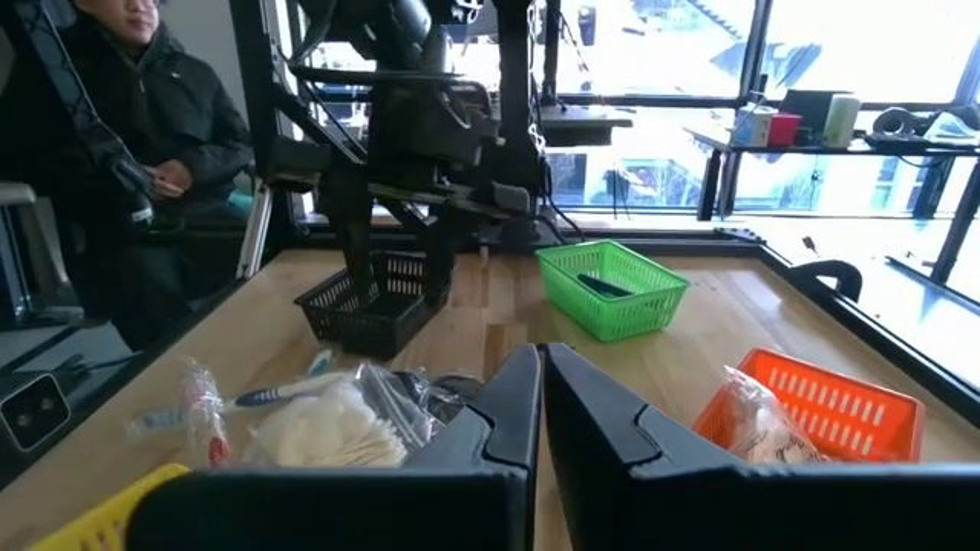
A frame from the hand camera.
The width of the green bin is seventeen centimetres.
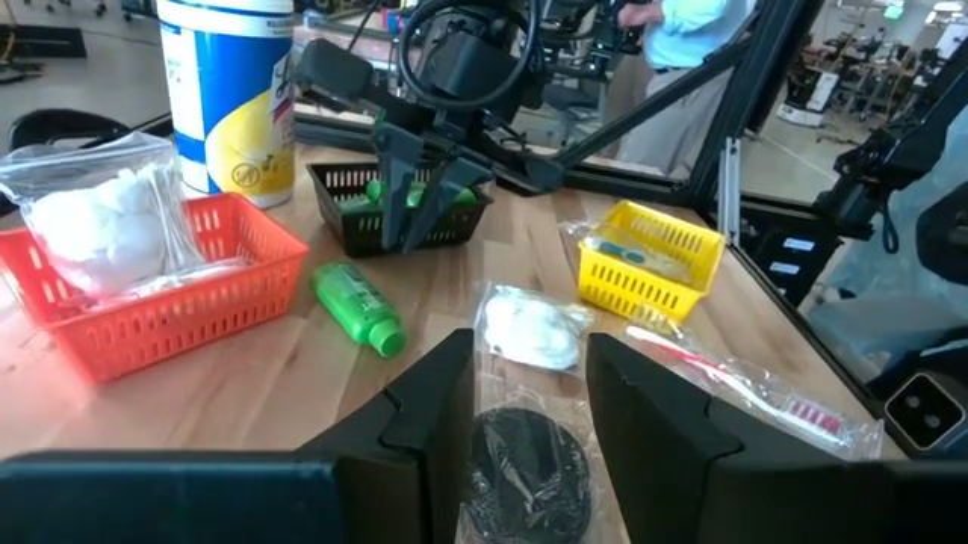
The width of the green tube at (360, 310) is three centimetres.
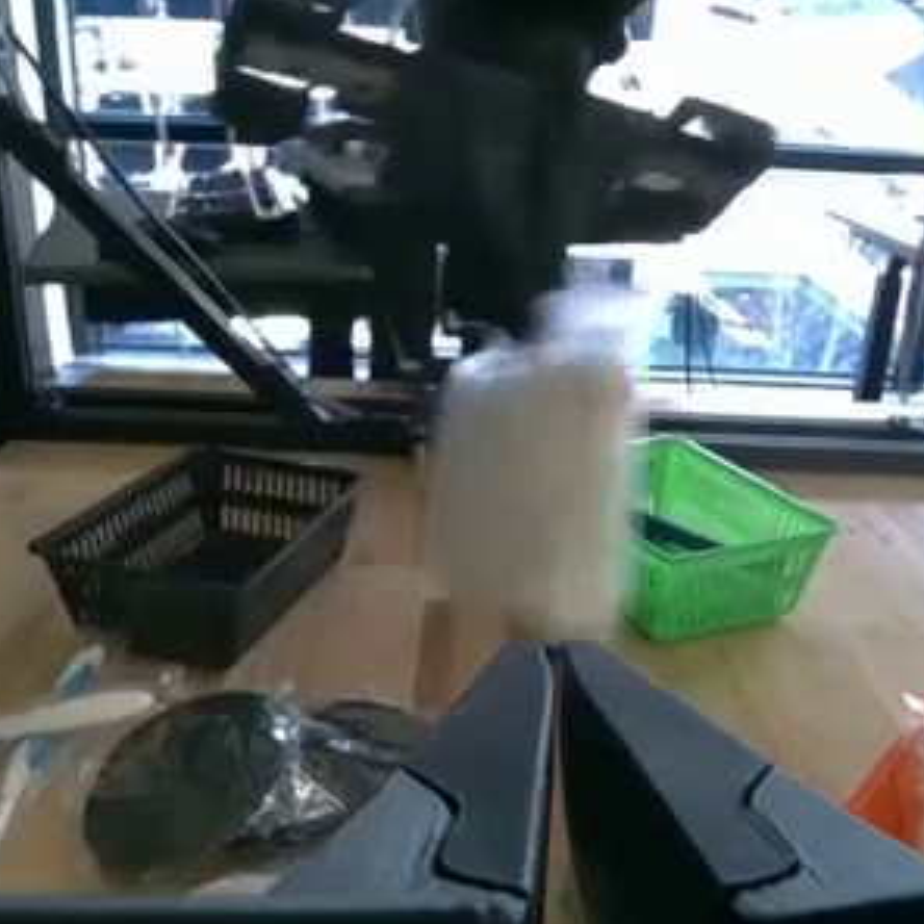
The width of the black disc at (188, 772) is nine centimetres.
